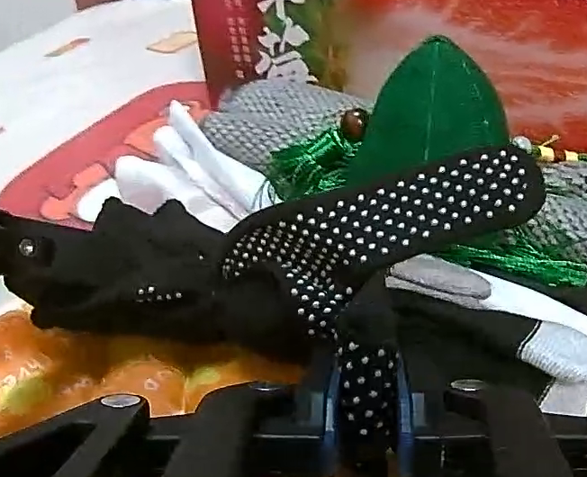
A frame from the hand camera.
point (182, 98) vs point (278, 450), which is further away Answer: Point (182, 98).
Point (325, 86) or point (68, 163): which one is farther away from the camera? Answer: Point (68, 163).
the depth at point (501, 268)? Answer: 21.2 centimetres.
